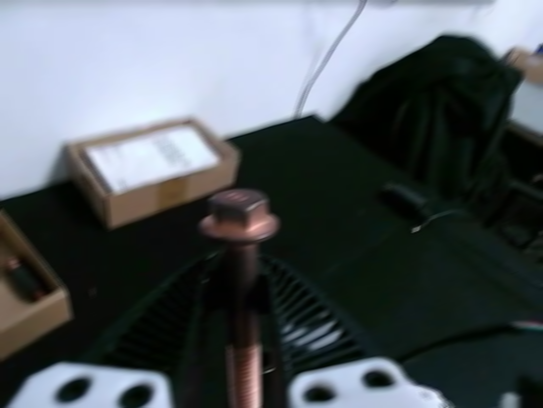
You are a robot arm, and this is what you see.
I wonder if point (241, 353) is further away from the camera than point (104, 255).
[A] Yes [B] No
[B] No
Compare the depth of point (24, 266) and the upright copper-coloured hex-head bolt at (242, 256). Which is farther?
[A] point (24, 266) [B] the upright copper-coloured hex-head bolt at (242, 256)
[A] point (24, 266)
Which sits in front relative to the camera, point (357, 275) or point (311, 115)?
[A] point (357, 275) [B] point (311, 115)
[A] point (357, 275)
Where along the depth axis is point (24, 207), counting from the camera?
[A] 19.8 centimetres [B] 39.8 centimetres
[B] 39.8 centimetres
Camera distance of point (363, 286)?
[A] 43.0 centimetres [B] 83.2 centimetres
[A] 43.0 centimetres
